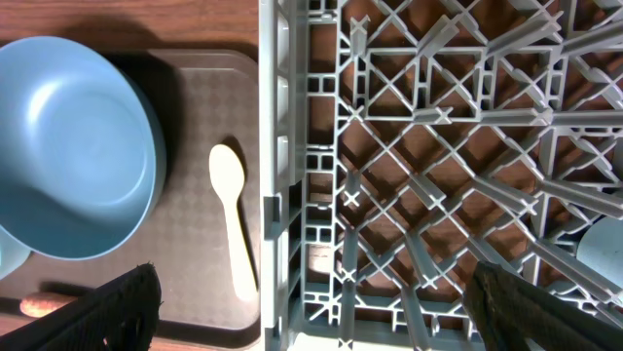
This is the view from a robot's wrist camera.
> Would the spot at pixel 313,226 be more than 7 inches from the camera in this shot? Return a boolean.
True
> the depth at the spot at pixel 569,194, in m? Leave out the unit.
0.227
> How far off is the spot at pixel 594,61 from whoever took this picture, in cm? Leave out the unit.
24.2
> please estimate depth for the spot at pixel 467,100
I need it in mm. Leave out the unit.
253
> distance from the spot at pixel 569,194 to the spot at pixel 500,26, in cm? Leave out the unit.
14.0
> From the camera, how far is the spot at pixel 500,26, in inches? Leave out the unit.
9.9
